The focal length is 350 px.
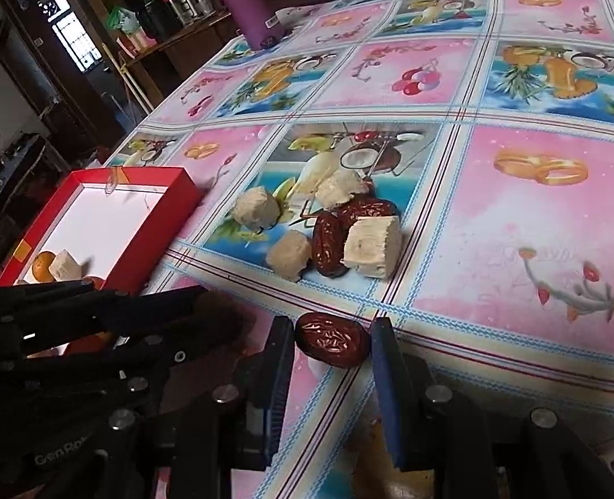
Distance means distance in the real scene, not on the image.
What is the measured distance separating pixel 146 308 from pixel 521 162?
0.206 metres

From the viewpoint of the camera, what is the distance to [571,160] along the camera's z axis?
14.5 centimetres

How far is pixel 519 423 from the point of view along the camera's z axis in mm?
65

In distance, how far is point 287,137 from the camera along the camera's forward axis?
26.4 centimetres

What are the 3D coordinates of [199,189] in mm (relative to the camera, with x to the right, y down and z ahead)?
(-89, -48, 276)

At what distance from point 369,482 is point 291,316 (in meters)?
0.083

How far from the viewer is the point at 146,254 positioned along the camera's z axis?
0.746ft

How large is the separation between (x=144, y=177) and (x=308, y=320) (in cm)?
23.9

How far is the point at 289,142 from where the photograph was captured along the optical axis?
25.8cm

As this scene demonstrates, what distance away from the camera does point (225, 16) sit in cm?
121.8

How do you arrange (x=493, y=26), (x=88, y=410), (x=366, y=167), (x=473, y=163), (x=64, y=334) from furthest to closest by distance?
(x=493, y=26) > (x=366, y=167) > (x=473, y=163) > (x=64, y=334) > (x=88, y=410)

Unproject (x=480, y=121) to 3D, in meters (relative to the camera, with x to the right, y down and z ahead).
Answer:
(0.107, -0.079, 0.189)

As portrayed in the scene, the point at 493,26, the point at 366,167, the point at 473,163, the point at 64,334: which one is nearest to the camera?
the point at 64,334

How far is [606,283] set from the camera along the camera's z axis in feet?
0.345

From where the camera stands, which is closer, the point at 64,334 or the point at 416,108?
the point at 64,334

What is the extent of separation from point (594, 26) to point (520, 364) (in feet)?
1.147

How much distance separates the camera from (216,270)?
0.678ft

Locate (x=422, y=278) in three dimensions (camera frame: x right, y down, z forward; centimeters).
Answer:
(5.0, 1.3, 14.7)

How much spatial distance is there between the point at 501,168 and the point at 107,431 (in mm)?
198

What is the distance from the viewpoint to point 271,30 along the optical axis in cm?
46.2

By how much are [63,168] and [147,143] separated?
367.4cm

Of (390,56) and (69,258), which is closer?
(69,258)

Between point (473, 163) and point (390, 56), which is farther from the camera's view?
point (390, 56)
